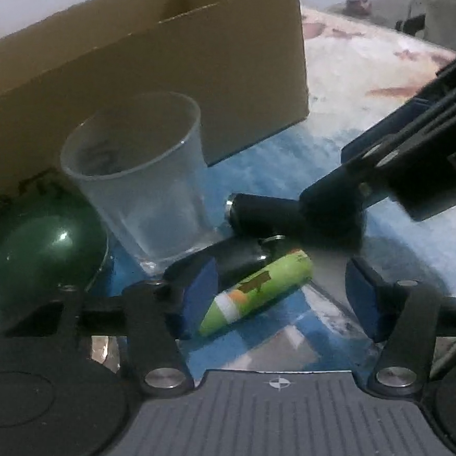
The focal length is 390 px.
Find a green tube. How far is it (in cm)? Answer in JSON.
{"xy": [259, 291], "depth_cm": 17.7}
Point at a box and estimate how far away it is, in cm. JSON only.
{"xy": [113, 79], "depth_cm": 20.0}
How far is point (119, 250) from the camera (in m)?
0.22
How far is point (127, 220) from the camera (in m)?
0.17
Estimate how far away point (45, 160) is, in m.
0.20
